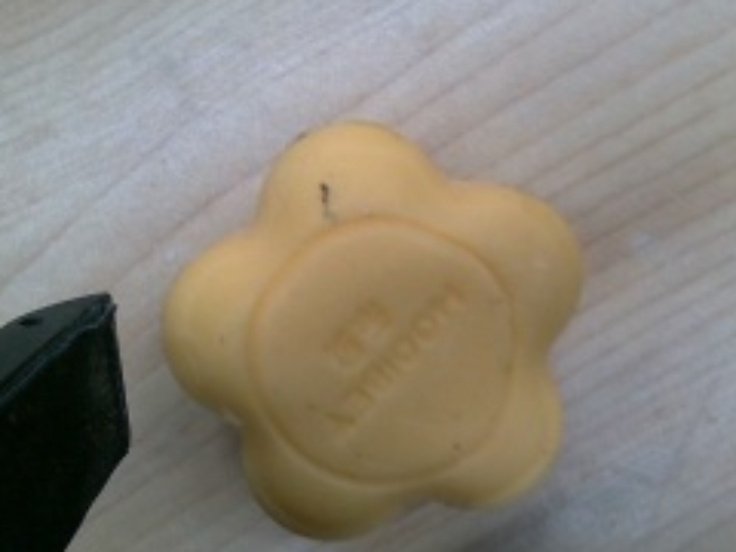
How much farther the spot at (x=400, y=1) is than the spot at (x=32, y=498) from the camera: 2.1 in.
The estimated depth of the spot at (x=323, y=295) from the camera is 3.5 in.
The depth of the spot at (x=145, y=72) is 4.8 in.
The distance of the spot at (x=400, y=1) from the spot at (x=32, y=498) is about 3.9 in.
